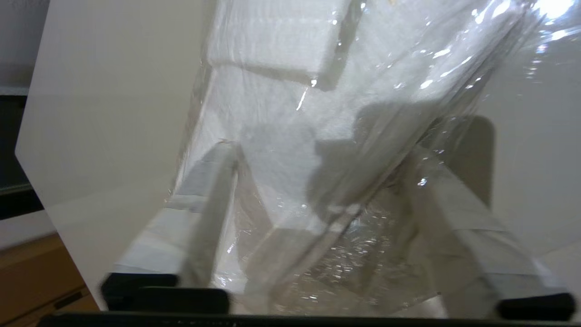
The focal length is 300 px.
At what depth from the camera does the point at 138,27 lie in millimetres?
184

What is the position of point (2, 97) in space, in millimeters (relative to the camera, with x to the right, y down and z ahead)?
(-302, -73, 305)

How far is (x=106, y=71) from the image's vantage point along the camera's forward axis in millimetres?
212

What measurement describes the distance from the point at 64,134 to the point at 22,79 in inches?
4.23

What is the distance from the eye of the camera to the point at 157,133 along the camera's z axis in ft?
0.657

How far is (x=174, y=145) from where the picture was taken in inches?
7.69

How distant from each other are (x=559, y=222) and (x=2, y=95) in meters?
0.456

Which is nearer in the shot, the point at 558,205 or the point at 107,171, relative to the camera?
the point at 558,205

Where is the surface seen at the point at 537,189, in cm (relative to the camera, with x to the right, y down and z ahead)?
(9.0, 0.8, 10.7)

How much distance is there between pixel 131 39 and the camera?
0.623ft

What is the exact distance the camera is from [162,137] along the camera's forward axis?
7.83 inches

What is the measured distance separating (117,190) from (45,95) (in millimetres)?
119

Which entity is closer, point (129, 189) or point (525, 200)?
point (525, 200)

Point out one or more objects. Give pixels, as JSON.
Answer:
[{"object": "clear bag", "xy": [281, 113]}]

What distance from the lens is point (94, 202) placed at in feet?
0.862

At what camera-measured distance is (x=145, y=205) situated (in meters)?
0.229

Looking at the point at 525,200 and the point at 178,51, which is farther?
the point at 178,51

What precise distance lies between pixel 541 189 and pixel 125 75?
0.782 feet
